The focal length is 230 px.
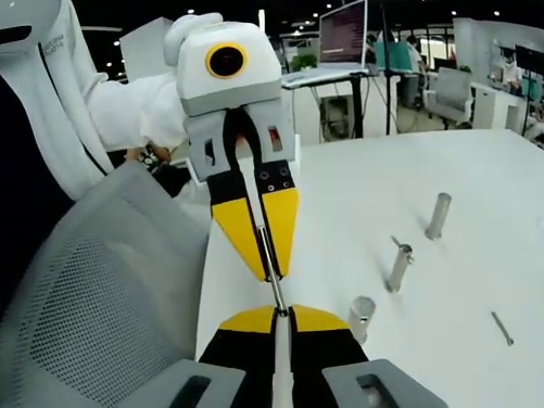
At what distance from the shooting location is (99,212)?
0.670ft

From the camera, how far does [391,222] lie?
0.988 ft

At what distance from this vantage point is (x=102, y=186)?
220mm

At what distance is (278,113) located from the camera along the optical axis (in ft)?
0.52

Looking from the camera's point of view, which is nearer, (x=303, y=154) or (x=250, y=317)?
(x=250, y=317)

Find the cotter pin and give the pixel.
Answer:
[276,292]

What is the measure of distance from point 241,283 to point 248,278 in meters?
0.01

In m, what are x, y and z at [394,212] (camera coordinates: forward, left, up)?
(0.318, -0.187, -0.012)

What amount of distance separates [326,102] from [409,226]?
2372 millimetres

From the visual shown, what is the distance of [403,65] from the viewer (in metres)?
1.28

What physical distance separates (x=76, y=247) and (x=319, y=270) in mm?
270

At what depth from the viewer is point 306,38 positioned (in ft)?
13.79

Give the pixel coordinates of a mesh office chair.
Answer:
(93, 296)

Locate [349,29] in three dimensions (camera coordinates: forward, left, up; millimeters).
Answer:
(541, -241, 543)

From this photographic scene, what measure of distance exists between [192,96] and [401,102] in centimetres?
390.4

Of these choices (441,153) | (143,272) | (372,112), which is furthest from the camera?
(372,112)

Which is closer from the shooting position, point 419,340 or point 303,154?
point 419,340

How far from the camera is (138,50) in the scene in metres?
2.96

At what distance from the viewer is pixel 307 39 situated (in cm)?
420.8
